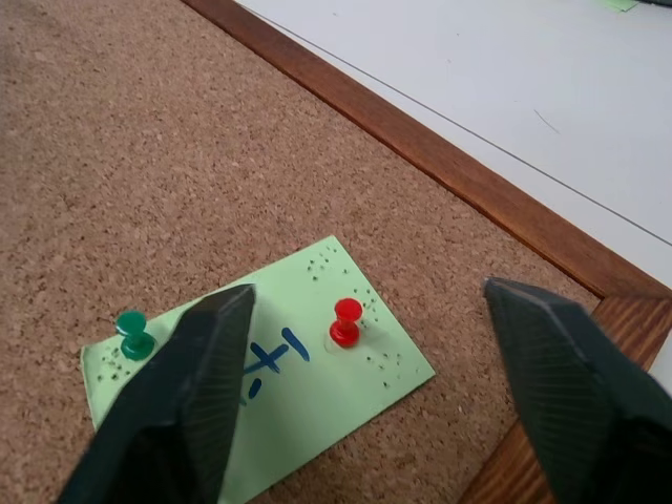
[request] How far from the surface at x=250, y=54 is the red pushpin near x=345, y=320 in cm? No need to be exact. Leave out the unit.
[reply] 13
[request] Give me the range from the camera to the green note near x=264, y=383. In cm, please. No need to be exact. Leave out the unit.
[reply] 10
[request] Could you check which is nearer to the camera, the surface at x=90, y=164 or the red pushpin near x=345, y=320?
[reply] red pushpin near x=345, y=320
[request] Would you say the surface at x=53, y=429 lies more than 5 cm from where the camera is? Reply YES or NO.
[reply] YES.
